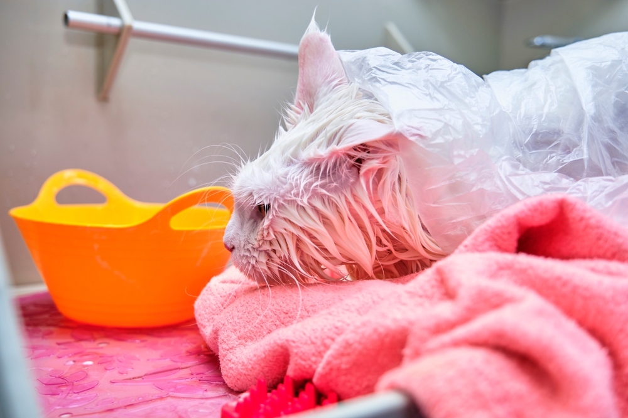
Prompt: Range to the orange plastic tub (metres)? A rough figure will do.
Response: 0.54

